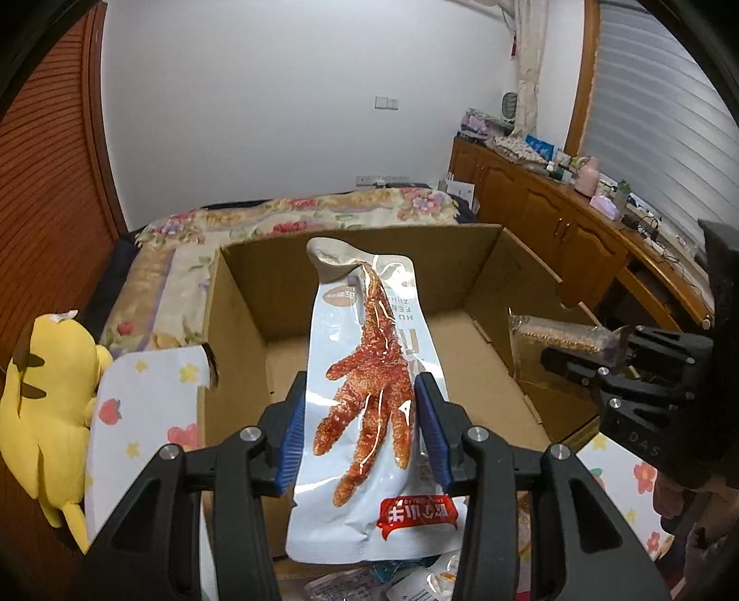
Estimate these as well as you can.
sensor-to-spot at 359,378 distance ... 12 centimetres
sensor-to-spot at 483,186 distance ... 172 centimetres
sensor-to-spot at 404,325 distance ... 14 centimetres
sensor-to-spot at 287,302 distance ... 28 centimetres
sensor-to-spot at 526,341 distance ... 18 centimetres
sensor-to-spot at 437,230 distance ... 28 centimetres
